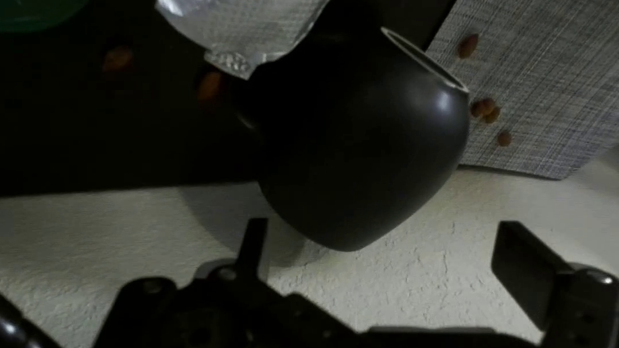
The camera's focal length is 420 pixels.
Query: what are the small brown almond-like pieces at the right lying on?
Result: the grey woven mat
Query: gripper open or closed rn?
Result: open, fingers spread apart
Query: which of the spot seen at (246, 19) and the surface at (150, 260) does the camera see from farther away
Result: surface at (150, 260)
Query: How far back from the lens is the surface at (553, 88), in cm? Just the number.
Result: 36.9
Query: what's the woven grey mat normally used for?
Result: It's normally used as a placemat to protect the surface under dishes.
